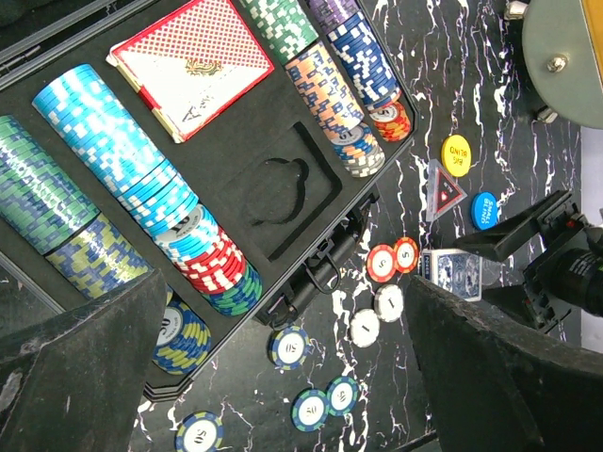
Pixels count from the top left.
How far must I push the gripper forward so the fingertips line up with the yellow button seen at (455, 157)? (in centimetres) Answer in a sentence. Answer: Ignoring sideways offset, the yellow button seen at (455, 157) is ahead of the fingertips along the gripper's axis by 29.7 centimetres.
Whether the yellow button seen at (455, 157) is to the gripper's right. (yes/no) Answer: yes
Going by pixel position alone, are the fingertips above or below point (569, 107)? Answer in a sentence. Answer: The fingertips appear below point (569, 107) in the picture.
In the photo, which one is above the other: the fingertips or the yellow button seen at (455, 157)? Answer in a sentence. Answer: The yellow button seen at (455, 157) appears above the fingertips in the photo.
